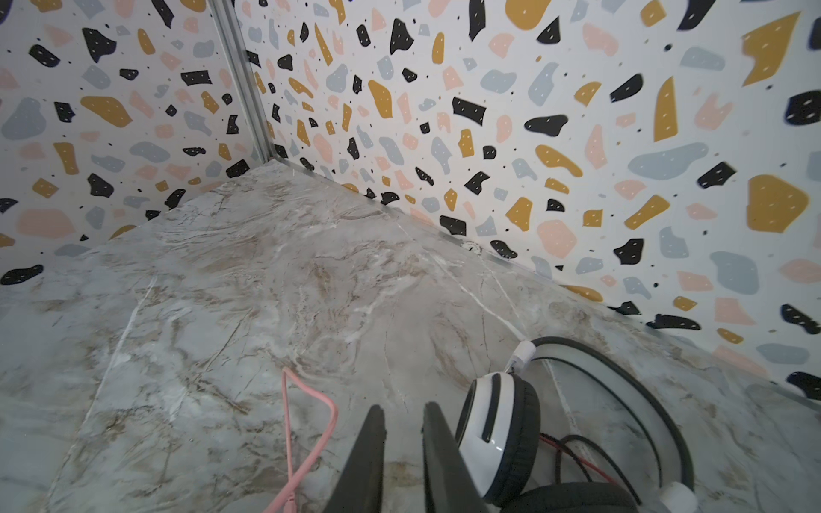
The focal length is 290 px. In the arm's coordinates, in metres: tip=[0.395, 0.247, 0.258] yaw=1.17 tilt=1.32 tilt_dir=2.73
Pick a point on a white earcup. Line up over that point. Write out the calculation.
White earcup: at (497, 422)
Going straight down, the gripper lands: below the picture
Gap right in the picture ≈ 0.079 m
Gap up in the picture ≈ 0.050 m
Picture right, in the arm's axes = (cos(yaw), sin(yaw)) = (cos(1.17), sin(1.17)) = (0.390, 0.921)
Picture up, in the arm's axes = (-sin(yaw), cos(yaw)) = (-0.921, 0.390)
Move = gap right × picture right + gap up × picture up = 0.079 × (0.390, 0.921) + 0.050 × (-0.921, 0.390) = (-0.015, 0.092) m
Target = tip + move = (0.395, 0.247) + (-0.015, 0.092) = (0.380, 0.339) m
Length of the move = √((-0.015)² + 0.092²) = 0.093 m
Already lined up (within 0.02 m)? 0.093 ≥ 0.02, so no
